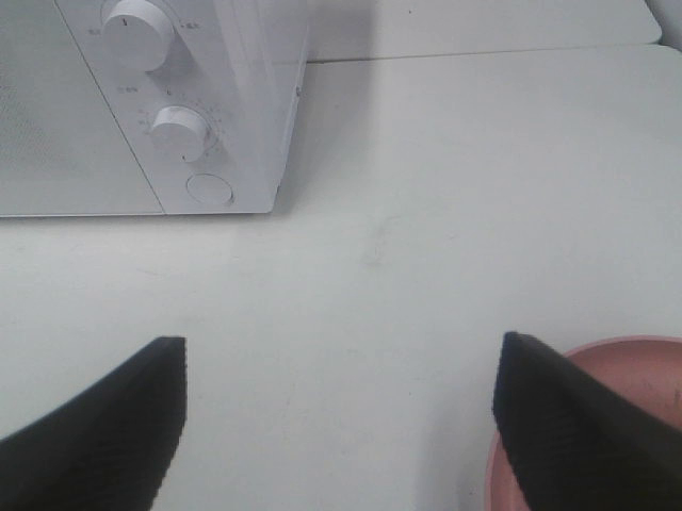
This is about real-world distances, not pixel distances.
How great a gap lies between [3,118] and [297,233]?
8.91 inches

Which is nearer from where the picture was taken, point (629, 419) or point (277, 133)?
point (629, 419)

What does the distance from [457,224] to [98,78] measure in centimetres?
28.2

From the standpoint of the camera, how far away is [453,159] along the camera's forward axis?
48.3cm

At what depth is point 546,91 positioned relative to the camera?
53.3 centimetres

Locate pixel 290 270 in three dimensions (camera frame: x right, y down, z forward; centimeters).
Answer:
(-4.0, 2.8, 41.9)

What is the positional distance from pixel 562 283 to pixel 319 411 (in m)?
0.198

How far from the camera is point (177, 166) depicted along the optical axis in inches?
15.79

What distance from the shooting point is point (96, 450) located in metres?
0.078

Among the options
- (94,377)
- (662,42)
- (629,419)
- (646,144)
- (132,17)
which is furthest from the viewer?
(662,42)

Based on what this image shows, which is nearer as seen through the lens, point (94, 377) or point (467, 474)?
point (467, 474)

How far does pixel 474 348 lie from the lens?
0.363 meters

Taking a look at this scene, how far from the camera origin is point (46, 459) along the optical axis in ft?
0.232

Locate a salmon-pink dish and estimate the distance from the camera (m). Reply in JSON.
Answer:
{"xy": [629, 367], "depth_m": 0.328}

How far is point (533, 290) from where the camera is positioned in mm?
389

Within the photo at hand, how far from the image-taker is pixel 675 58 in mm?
549

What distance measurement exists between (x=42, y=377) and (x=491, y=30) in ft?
1.822

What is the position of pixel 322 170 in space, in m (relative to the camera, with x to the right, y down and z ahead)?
(-0.017, -0.059, 0.488)
